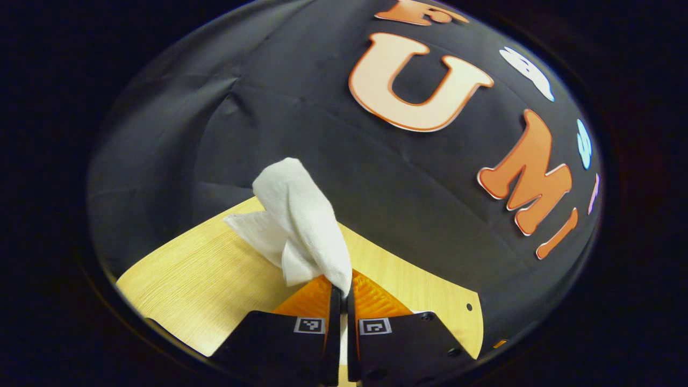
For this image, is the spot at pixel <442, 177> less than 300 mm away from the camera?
No
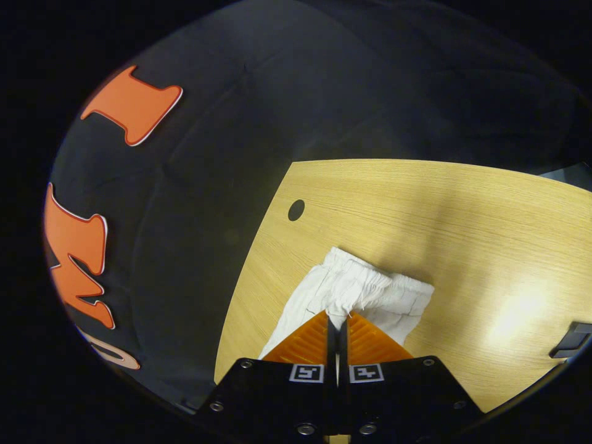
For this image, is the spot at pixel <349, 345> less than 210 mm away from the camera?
Yes
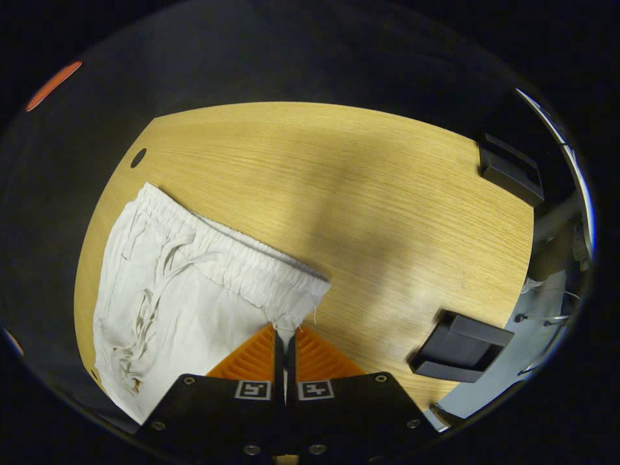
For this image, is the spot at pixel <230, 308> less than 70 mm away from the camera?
No
